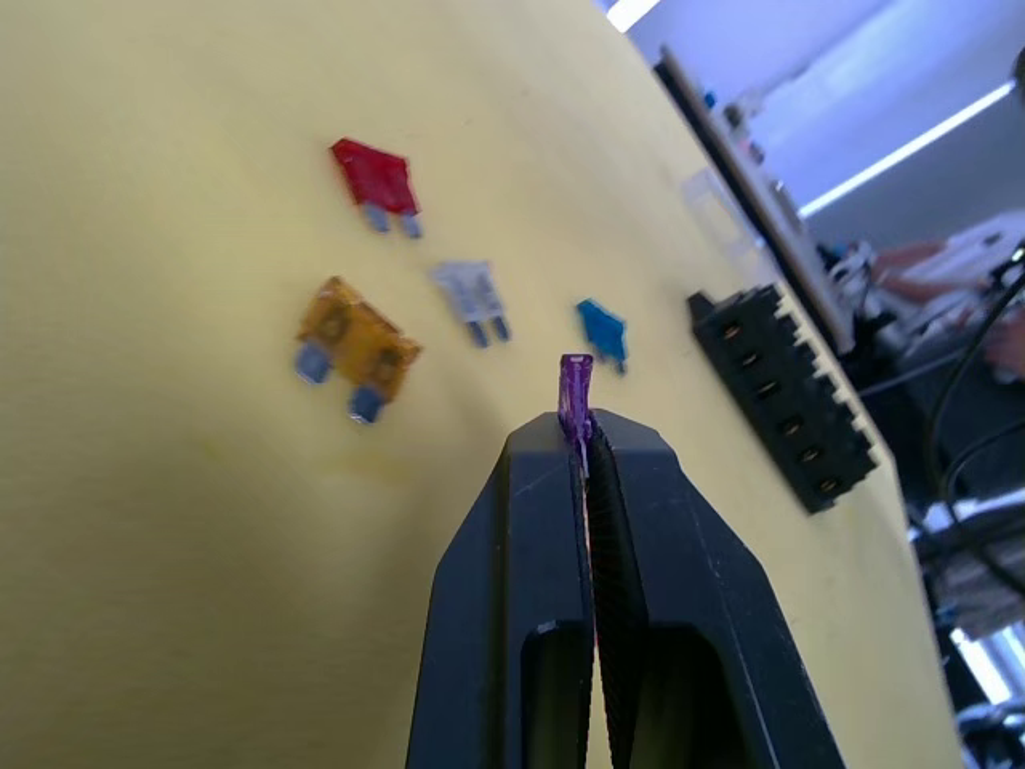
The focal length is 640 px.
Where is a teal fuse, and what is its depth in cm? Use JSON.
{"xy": [601, 329], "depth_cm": 20.1}
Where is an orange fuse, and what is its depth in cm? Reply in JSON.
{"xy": [357, 342], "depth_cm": 11.2}
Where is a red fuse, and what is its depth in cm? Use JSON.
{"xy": [375, 178], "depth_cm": 14.5}
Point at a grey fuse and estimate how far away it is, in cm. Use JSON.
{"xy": [473, 295], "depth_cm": 15.4}
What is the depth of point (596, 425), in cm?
9.0
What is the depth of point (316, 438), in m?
0.10
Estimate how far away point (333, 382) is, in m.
0.11
